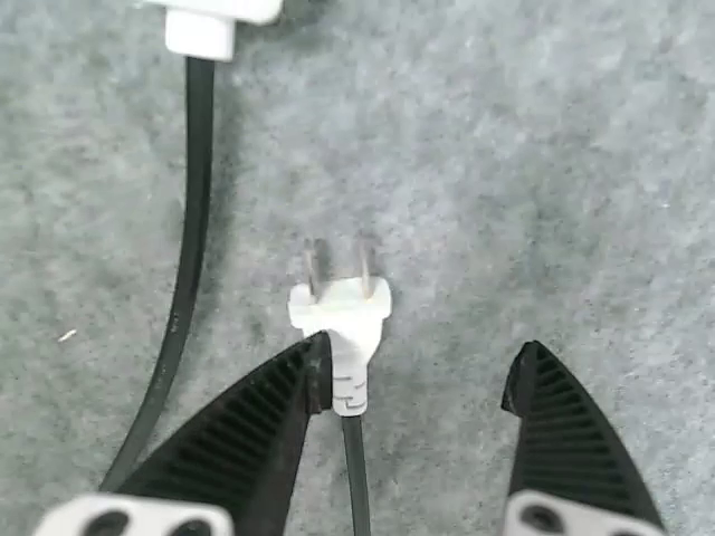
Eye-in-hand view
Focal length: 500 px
What's the depth of pixel (581, 418) in this frame?
Answer: Pixel (581, 418) sits about 9.6 cm away.
I want to know how far pixel (125, 519) is from the camera.
Answer: Approximately 7.1 cm.
Quick one: depth of the white two-prong plug seen at (337, 314)?
Answer: It's 12.6 cm away.
Say the depth of pixel (94, 381).
Answer: Maybe 13.1 cm.
What is the distance between the camera and pixel (552, 309)?
Answer: Depth: 14.1 cm.
Is the separation between pixel (669, 475) and the camera under 10 cm? Yes or no?
Answer: no
Which is at a greater distance from the camera, pixel (600, 324) or pixel (499, 92)?
Answer: Pixel (600, 324) is further.
What's the spatial distance between pixel (94, 381) and the white two-prong plug seen at (337, 314)?
Answer: Close to 6.6 cm.
